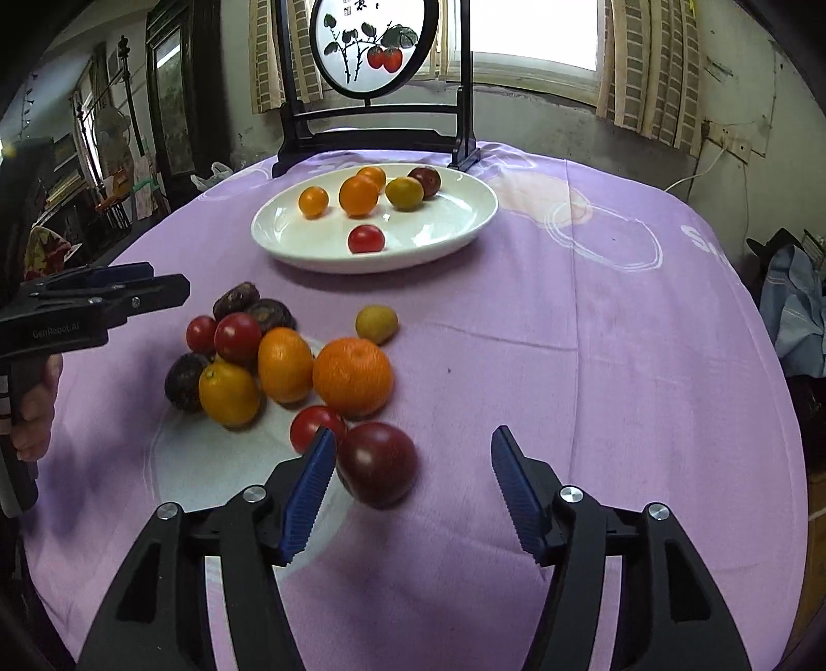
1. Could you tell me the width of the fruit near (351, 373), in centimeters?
4.4 cm.
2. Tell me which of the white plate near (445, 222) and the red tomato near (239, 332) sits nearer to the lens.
The red tomato.
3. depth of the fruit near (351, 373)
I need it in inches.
6.2 in.
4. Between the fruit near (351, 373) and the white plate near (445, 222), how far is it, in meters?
0.216 m.
